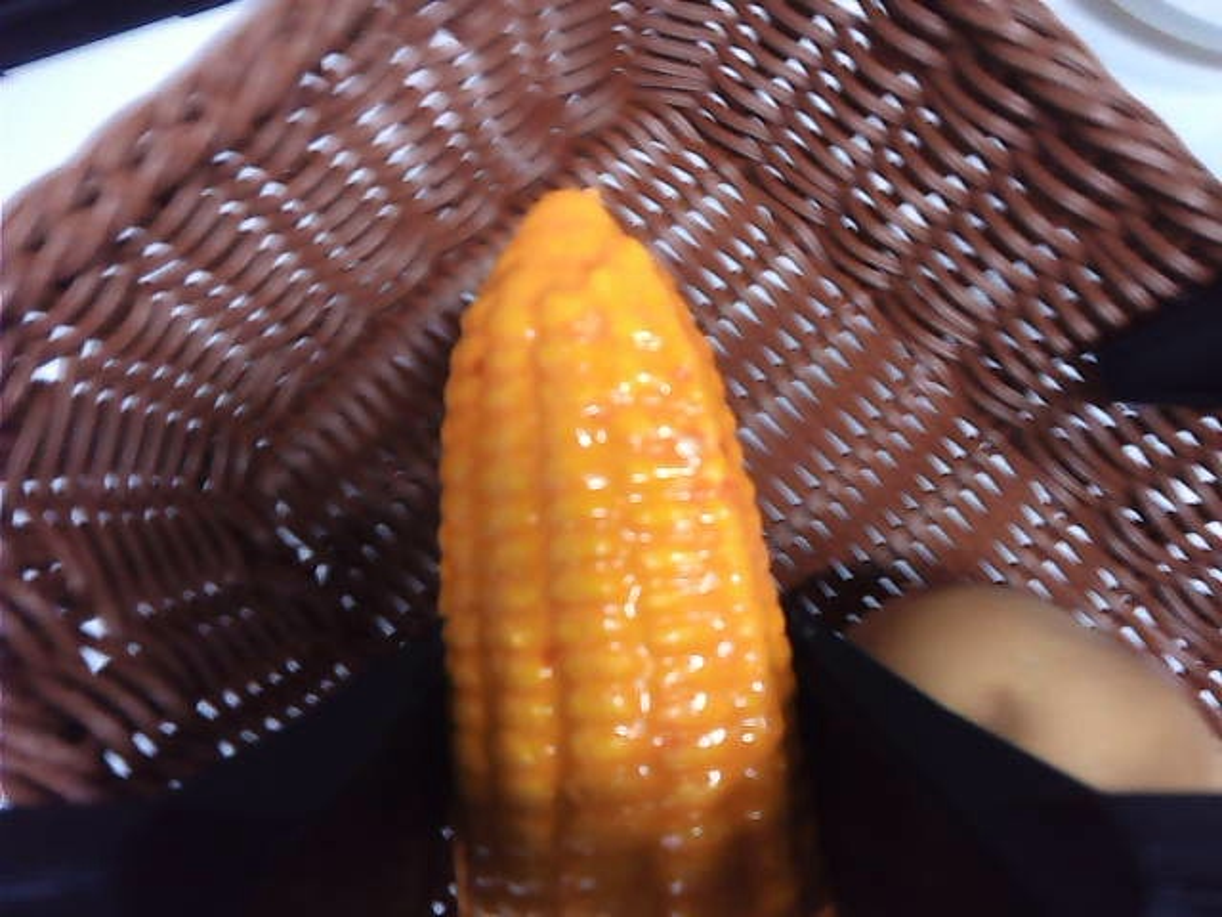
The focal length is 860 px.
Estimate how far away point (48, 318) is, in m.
0.164
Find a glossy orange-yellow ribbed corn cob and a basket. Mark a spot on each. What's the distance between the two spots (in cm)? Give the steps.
Glossy orange-yellow ribbed corn cob: pixel (617, 650), depth ≈ 9.9 cm
Basket: pixel (905, 201), depth ≈ 19.2 cm
Difference across the image ≈ 10.1 cm
Depth difference = 19.2 - 9.9 = 9.3 cm
Total distance = sqrt(difference across the image^2 + depth difference^2) = sqrt(10.1^2 + 9.3^2) = 13.7 cm
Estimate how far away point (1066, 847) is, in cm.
6.1
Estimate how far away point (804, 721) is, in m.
0.112
